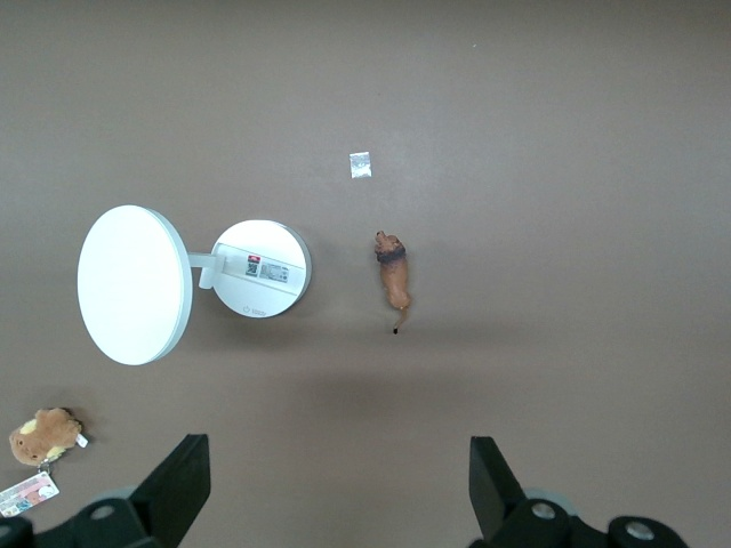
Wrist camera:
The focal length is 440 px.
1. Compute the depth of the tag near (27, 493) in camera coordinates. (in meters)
0.592
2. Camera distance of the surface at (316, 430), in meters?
0.574
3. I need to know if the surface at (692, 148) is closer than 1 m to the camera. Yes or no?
Yes.
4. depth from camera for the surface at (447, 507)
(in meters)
0.577
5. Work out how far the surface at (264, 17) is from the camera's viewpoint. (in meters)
0.524
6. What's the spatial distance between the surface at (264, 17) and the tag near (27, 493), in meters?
0.691
